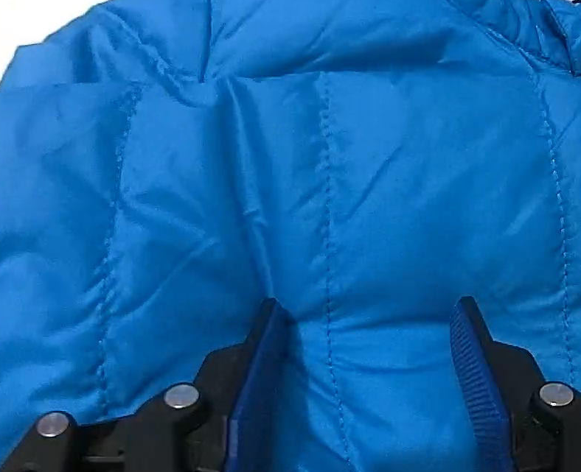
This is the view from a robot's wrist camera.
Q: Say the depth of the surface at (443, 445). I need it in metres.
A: approx. 0.101 m
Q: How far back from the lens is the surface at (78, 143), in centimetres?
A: approx. 12.9 cm
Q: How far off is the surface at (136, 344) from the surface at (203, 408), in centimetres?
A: approx. 4.0 cm
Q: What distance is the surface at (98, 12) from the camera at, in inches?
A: approx. 6.6 in
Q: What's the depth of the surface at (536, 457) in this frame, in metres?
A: approx. 0.061 m
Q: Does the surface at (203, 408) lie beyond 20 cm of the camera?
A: no
